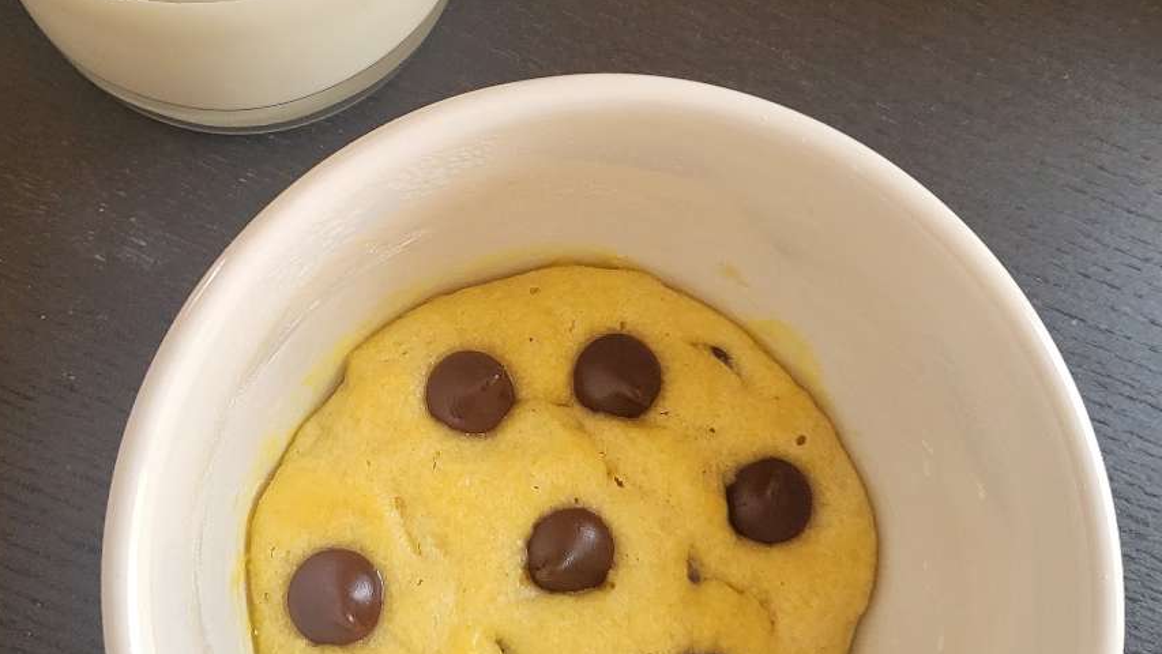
Prompt: For a two-finger grasp, how wide is the chocolate chip at (x=335, y=597)? Tell me briefly.
Response: Width-wise, the chocolate chip at (x=335, y=597) comes in at 10 millimetres.

Prompt: distance camera the cookie surface
Tell me briefly.
Response: The depth of the cookie surface is 215 millimetres.

